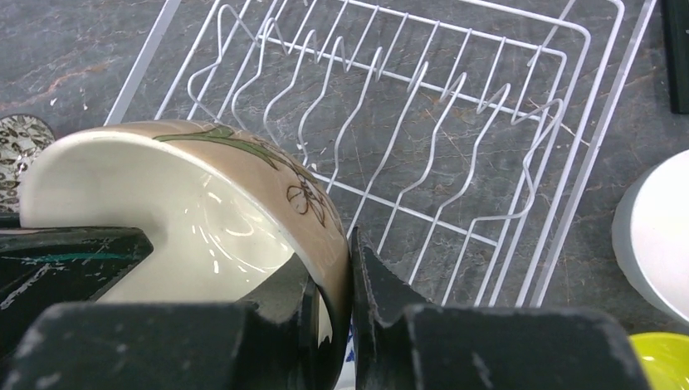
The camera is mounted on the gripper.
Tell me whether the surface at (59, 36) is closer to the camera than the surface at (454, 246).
No.

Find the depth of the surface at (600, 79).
It's 12.2 inches away.

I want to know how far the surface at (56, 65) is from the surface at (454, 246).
19.6 inches or so.

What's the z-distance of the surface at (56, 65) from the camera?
16.7 inches or so.

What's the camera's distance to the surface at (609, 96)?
About 12.0 inches from the camera.

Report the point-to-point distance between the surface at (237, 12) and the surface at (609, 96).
They're about 14.7 inches apart.

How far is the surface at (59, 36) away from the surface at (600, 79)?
Around 23.3 inches, point to point.

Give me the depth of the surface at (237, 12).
Close to 15.5 inches.

